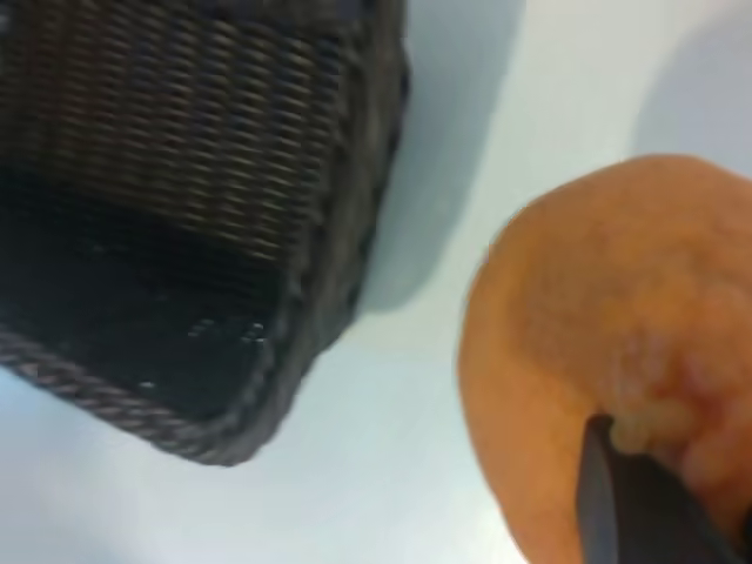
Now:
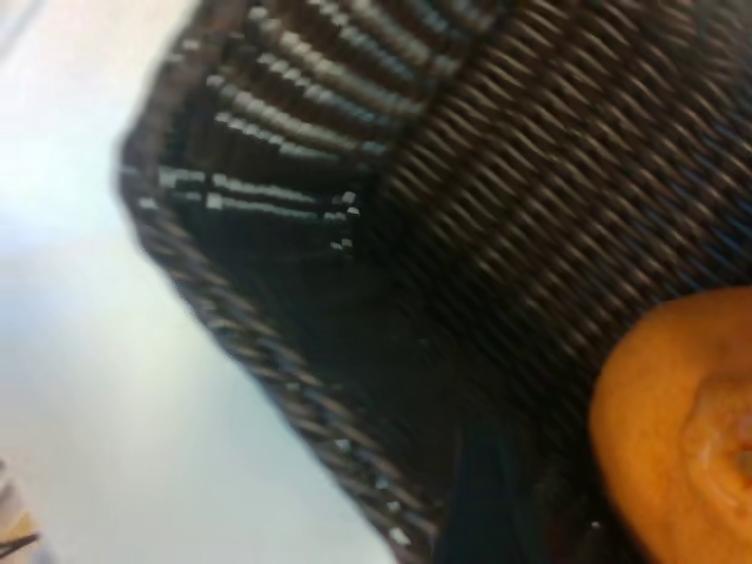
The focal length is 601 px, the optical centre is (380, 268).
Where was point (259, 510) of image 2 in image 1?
[50, 437]
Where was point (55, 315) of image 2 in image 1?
out of view
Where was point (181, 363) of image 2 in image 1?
out of view
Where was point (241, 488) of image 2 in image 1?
[34, 428]
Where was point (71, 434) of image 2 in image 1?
out of view
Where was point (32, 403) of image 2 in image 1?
out of view
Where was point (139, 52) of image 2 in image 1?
out of view
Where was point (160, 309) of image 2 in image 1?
out of view
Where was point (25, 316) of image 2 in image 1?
out of view
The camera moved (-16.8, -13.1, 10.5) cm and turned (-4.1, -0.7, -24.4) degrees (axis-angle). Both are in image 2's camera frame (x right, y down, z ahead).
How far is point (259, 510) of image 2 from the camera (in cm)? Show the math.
Same point in image 1: (50, 437)
Lens distortion: small
Without the rotation = (50, 437) rotated by (4.1, 0.7, 24.4) degrees = (31, 245)
Parallax in y = 245 - 510 = -265 px
Pixels from centre = 245 - 268 = -23 px
Depth = (focal length · move down - pixels from centre · move ahead) / parallax = (601 · (-13.1) - (-23) · 10.5) / (-265) = (-7873.1 - (-241.5)) / (-265) = -7631.6 / (-265) = 28.8 cm
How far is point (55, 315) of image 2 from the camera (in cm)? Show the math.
Same point in image 1: out of view, so can't triangulate
Depth ≈ 34.2 cm
